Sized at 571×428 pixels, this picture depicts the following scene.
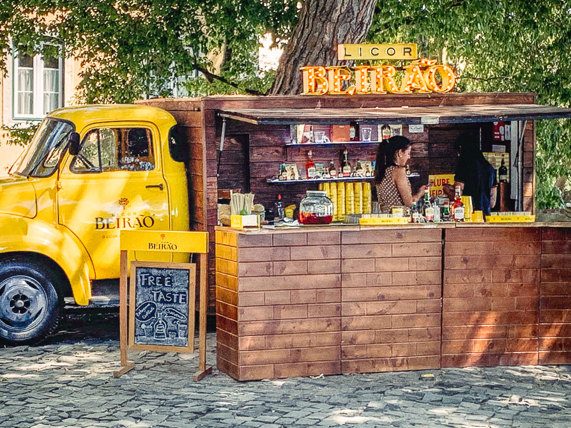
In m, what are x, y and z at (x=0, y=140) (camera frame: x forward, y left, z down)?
(19.58, 5.18, -1.34)

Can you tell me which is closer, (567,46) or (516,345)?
(516,345)

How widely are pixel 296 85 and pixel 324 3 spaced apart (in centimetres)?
121

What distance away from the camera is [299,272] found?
9205 millimetres

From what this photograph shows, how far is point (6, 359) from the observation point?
1022 cm

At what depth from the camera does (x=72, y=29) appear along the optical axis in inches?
671

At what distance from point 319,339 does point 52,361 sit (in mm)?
2671

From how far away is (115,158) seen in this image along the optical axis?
11388mm

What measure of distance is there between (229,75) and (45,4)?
3.81 meters

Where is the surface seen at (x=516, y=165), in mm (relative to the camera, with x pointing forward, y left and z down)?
(12813, -2705, -572)

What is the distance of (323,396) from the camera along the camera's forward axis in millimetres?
8682

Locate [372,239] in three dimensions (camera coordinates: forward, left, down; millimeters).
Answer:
(9433, -756, 219)

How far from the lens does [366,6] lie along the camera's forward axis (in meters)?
15.1

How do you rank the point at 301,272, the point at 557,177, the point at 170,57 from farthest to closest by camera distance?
the point at 557,177 → the point at 170,57 → the point at 301,272

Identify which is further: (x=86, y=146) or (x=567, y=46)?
(x=567, y=46)

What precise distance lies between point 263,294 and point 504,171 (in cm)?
485

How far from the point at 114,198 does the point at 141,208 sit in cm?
31

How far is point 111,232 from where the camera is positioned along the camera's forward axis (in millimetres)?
11243

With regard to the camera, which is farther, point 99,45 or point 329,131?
point 99,45

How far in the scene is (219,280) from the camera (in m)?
9.60

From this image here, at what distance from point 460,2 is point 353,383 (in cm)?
1031

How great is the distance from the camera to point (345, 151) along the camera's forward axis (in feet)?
41.6

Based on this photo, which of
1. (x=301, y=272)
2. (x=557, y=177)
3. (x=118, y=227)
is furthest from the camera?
(x=557, y=177)
